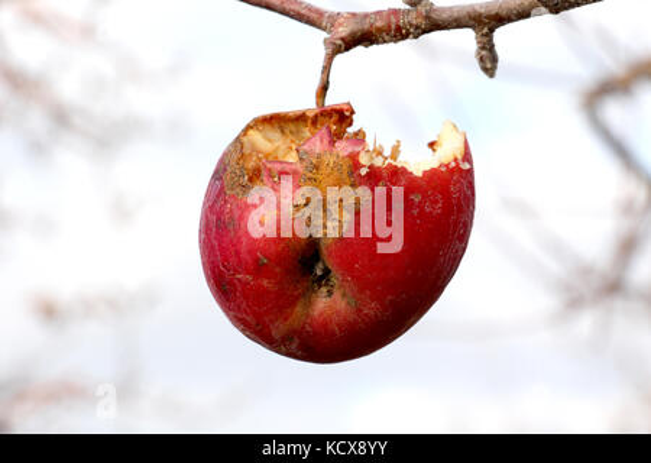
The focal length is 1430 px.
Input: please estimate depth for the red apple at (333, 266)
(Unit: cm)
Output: Around 37.8 centimetres.
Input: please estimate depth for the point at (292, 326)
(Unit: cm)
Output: Around 38.7 centimetres.
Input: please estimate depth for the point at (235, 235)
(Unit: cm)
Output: Around 37.7 centimetres.
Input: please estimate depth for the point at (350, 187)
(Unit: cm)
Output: Around 37.4 centimetres.
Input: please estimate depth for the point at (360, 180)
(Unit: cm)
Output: Around 37.4 centimetres.
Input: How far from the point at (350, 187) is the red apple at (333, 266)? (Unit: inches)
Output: Around 0.9 inches.
